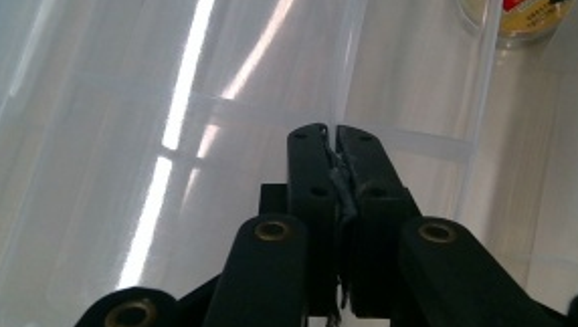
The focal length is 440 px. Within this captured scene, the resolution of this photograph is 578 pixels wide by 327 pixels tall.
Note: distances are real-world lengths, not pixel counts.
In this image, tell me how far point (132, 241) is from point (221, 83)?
0.134 meters

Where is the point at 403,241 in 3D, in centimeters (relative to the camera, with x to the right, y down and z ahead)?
(1.9, 1.3, 7.4)

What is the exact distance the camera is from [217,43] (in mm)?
339

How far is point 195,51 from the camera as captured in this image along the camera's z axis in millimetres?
344

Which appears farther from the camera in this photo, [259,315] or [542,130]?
[542,130]

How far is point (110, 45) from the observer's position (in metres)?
0.370

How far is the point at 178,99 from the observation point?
0.340m

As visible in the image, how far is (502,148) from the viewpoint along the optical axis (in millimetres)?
271

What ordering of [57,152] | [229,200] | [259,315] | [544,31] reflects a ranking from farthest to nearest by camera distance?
[57,152] > [229,200] > [544,31] > [259,315]

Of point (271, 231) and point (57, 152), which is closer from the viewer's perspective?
point (271, 231)

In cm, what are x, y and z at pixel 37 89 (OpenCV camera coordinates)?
(-22.2, -6.5, 38.4)

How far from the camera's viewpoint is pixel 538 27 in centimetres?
25.6

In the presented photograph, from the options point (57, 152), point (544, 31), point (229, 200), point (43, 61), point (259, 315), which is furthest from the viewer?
point (43, 61)

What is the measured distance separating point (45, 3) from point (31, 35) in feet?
0.110

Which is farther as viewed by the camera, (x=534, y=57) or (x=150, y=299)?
(x=534, y=57)

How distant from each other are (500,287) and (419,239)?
15mm

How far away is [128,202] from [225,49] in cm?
13.8

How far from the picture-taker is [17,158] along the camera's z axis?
375mm

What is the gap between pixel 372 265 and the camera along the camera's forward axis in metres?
0.083

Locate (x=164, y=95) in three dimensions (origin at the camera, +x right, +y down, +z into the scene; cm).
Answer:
(-9.8, -5.4, 34.4)

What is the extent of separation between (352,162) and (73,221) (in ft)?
1.016

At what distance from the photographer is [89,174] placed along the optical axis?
34.9 centimetres

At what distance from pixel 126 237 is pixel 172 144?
0.251 ft
